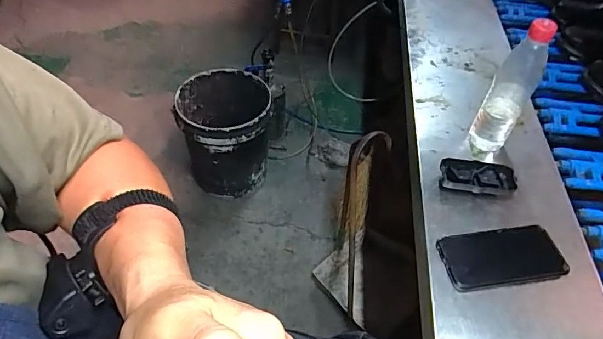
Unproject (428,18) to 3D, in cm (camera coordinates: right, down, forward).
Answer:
(31.8, -37.6, 103.3)

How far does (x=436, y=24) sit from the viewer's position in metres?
1.022

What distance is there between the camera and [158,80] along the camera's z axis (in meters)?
1.993

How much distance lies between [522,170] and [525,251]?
0.562ft

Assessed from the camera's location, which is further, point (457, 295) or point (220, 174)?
point (220, 174)

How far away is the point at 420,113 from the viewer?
0.785m

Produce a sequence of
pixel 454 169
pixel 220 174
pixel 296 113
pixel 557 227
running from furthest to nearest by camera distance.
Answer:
pixel 296 113 > pixel 220 174 > pixel 454 169 > pixel 557 227

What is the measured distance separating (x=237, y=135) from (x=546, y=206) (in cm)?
87.4

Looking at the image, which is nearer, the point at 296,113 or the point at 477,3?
the point at 477,3

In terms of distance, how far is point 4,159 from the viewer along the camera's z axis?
254 mm

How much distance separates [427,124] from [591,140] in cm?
35.3

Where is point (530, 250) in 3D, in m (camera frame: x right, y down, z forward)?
(0.323, 0.114, 0.586)

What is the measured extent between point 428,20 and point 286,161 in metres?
0.841

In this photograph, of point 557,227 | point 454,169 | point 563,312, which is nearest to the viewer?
point 563,312

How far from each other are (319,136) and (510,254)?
4.028 ft

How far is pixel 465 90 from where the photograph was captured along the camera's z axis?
82.2cm

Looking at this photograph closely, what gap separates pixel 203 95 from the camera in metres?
1.452

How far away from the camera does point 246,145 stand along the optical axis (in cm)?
132.4

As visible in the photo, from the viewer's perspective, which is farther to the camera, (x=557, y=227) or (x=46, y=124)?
(x=557, y=227)

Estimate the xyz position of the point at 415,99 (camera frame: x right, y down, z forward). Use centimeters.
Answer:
(22.2, -13.8, 81.1)

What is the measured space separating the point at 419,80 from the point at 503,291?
45.7 cm

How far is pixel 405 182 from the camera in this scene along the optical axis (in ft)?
3.804

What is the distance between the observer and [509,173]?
2.133ft
